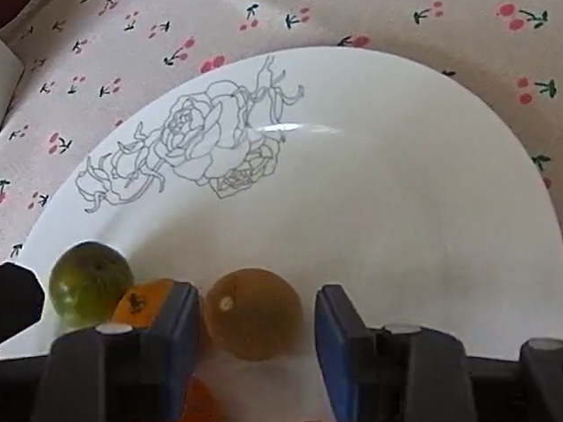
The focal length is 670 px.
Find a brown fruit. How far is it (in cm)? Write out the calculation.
Location: (251, 306)
Edges: (253, 268), (253, 361)
Apparent size = 361 − 268 = 93 px
True size ≈ 2.7 cm
Depth = focal length × true size ÷ apparent size = 670 × 2.7 ÷ 93 = 19.5 cm
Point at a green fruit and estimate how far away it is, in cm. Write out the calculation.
Location: (88, 282)
Edges: (54, 264), (115, 306)
Apparent size = √((115 − 54)² + (306 − 264)²) = 74 px
True size ≈ 2.3 cm
Depth = focal length × true size ÷ apparent size = 670 × 2.3 ÷ 74 = 20.8 cm
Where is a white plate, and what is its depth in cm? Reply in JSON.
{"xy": [355, 170], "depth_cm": 21.9}
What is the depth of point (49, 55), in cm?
38.9
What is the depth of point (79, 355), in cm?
8.7
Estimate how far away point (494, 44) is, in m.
0.22
